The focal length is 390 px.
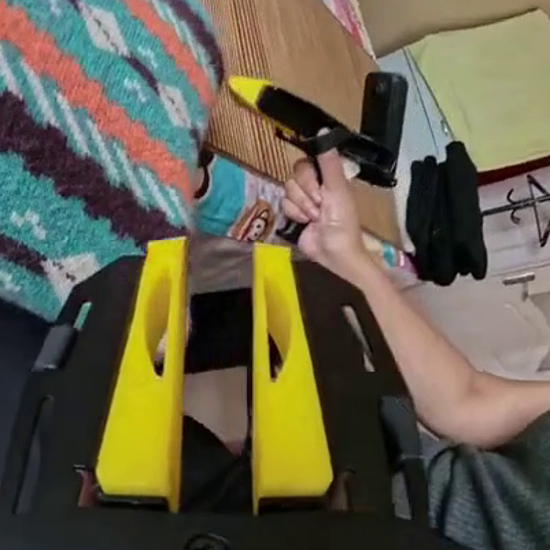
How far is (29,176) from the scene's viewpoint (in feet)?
0.575

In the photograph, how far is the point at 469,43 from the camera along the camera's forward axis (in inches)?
79.39

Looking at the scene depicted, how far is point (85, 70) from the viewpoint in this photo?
19.9 cm

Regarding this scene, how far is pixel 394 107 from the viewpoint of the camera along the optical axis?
1.386 feet

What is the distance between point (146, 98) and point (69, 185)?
0.093m

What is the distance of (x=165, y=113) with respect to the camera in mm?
263

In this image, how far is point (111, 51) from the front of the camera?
217mm

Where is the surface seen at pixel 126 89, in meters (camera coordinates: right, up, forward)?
(-0.097, 0.125, 0.230)

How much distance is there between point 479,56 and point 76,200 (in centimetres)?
261.6

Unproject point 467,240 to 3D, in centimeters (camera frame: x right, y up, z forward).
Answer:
(54.6, 9.0, 103.7)

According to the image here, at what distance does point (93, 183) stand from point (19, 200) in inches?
1.90

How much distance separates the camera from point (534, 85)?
6.256 ft

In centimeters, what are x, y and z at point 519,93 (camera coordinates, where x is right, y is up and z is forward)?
(149.8, 104.3, 194.6)

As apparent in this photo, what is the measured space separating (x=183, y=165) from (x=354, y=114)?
843mm

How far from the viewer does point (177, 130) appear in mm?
275

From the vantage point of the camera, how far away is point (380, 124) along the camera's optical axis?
428mm
